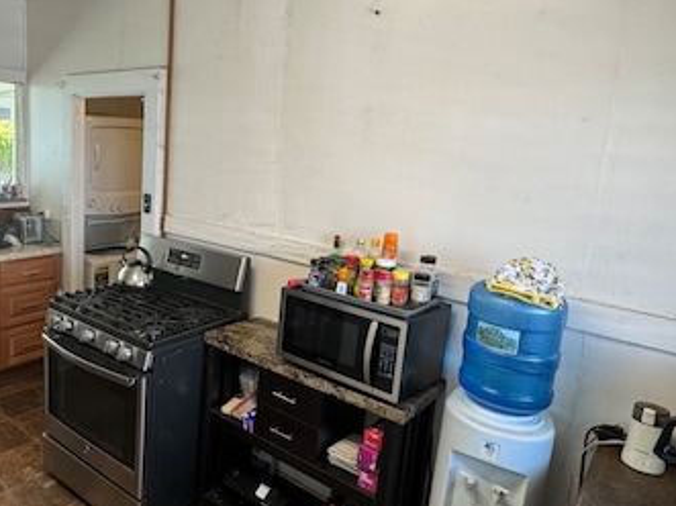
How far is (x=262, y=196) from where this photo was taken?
238 cm

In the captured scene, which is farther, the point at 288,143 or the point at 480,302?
the point at 288,143

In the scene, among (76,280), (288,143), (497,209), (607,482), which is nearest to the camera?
(607,482)

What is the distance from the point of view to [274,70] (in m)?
2.25

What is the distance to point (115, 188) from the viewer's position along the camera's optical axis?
3.39 m

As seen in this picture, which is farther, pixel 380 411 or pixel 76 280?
pixel 76 280

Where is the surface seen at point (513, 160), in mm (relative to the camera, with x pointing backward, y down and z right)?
(-1862, -313, 547)

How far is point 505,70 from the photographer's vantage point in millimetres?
1836

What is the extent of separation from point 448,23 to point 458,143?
42cm

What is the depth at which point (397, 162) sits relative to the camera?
2.05 metres

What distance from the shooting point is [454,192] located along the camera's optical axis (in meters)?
1.97

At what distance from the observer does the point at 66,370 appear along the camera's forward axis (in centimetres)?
215

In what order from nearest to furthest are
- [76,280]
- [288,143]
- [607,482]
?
[607,482], [288,143], [76,280]

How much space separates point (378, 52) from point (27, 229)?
2602 millimetres

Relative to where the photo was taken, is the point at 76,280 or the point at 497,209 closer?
the point at 497,209

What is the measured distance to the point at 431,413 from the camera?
1997 mm

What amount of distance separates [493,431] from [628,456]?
339 millimetres

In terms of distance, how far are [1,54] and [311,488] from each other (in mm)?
3310

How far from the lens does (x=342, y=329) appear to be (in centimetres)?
182

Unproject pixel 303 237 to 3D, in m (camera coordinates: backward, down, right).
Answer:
(-2.29, -0.07, -0.17)

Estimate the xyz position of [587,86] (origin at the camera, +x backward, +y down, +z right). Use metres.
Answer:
(-1.74, -0.51, 0.71)

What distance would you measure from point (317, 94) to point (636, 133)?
1.08 metres

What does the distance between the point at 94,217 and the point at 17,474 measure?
1.66 metres
